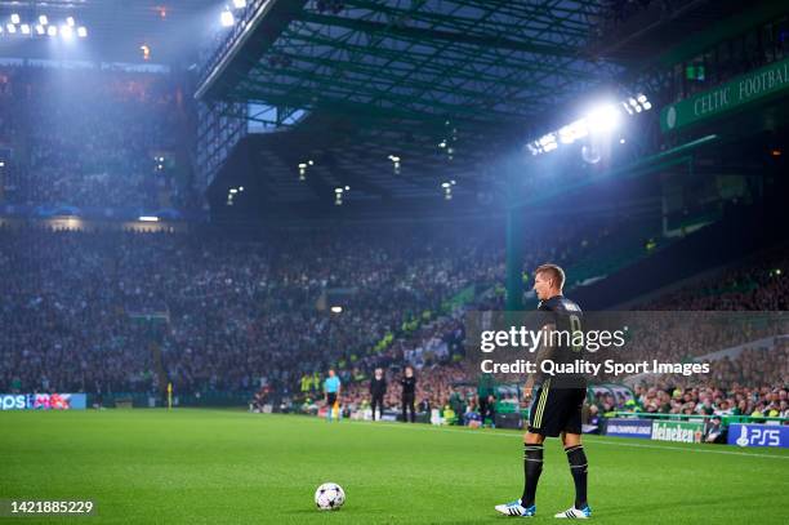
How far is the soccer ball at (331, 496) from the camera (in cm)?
1019.5
